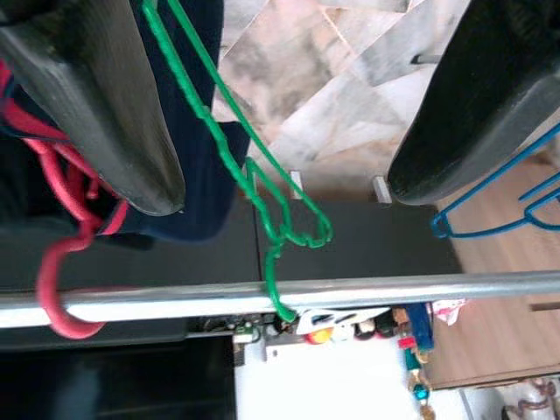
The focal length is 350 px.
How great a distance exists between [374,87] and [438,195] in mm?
1124

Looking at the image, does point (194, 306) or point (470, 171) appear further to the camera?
point (194, 306)

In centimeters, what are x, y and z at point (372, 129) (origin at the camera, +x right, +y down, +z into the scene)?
(34.0, -31.7, 127.5)

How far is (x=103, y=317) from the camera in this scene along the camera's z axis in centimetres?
18.4

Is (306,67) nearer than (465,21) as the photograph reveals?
No

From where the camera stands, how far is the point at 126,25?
69 millimetres

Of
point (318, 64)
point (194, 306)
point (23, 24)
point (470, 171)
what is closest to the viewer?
point (23, 24)

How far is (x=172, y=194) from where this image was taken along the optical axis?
9.2 centimetres

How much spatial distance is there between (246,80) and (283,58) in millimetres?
132

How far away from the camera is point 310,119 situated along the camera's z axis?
1.196 meters

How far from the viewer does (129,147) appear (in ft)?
0.219

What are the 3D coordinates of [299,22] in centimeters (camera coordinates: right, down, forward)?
(5.1, -50.6, 89.9)

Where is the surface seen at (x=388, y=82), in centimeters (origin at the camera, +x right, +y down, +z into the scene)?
(34.3, -42.3, 109.6)

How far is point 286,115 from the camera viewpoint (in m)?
1.169

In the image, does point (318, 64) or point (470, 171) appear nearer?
point (470, 171)

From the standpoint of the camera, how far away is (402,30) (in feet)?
3.111

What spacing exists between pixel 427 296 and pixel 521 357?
3.622 feet

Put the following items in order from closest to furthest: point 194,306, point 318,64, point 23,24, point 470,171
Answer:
point 23,24, point 470,171, point 194,306, point 318,64

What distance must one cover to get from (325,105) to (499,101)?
1147 millimetres

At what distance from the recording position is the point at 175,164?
97 millimetres

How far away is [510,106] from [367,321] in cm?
138.9

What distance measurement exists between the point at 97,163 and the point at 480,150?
76 mm

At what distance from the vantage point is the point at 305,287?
0.729 feet
